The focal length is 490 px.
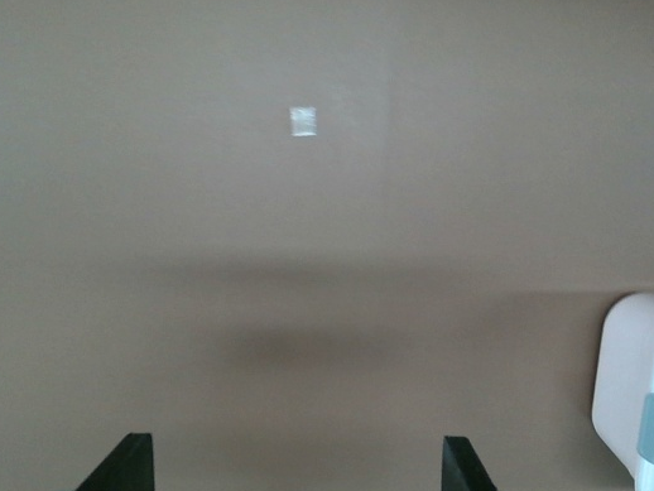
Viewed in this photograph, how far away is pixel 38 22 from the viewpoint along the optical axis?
499 millimetres

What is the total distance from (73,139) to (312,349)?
1.129 feet

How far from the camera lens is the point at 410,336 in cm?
56.4

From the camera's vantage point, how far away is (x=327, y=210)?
537 millimetres

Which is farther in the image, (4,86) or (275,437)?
(275,437)

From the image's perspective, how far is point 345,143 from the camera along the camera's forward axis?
0.526 meters

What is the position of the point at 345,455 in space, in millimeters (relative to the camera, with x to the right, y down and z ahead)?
(22, 257, 589)

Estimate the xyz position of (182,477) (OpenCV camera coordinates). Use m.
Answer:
(-0.177, 0.285, 0.589)

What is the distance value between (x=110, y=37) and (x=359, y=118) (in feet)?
0.874

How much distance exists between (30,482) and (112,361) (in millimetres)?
194

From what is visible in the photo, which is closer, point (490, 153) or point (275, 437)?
point (490, 153)

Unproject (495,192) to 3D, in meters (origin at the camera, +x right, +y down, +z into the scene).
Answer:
(0.185, -0.058, 0.539)

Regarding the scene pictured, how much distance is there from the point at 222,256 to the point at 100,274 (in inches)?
5.44

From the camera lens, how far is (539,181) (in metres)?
0.538

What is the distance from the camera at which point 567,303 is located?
56.2cm

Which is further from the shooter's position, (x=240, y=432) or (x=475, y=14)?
(x=240, y=432)

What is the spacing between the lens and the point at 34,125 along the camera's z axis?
1.692ft

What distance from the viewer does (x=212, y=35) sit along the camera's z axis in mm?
505

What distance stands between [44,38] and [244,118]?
0.214 meters

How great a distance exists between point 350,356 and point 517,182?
27.1 centimetres

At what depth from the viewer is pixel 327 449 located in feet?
1.927
